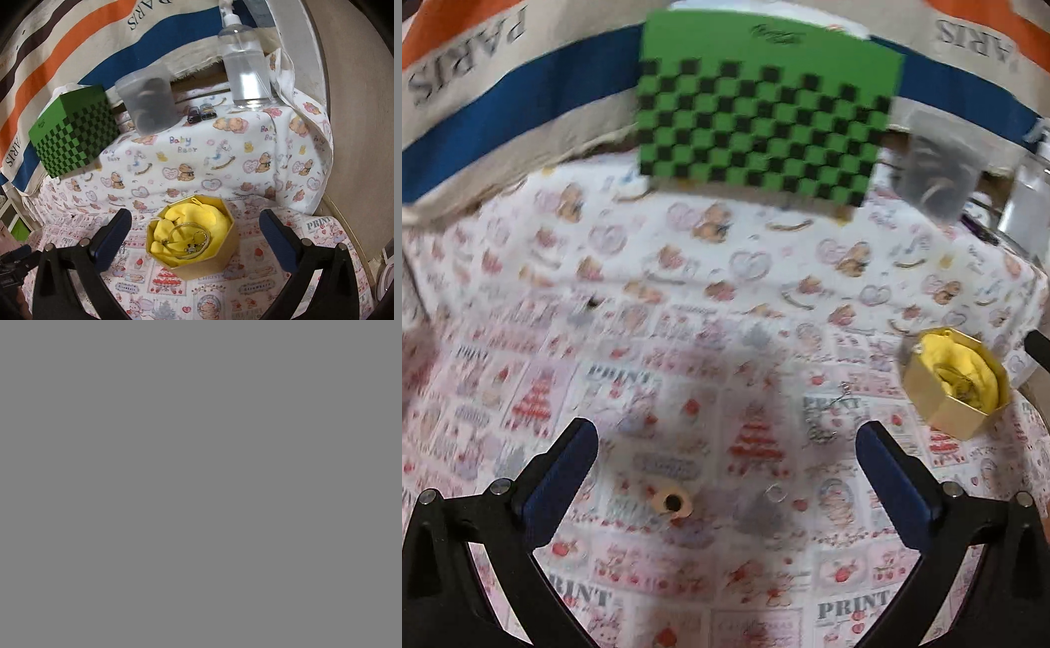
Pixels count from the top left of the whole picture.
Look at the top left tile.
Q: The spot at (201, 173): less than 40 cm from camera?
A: yes
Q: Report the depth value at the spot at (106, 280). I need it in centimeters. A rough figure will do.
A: about 16 cm
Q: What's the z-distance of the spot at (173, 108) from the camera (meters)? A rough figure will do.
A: about 0.23 m
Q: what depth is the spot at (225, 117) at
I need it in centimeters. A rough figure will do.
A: about 20 cm
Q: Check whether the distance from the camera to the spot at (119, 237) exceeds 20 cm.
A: no
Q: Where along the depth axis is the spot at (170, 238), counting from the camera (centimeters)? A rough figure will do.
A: about 20 cm
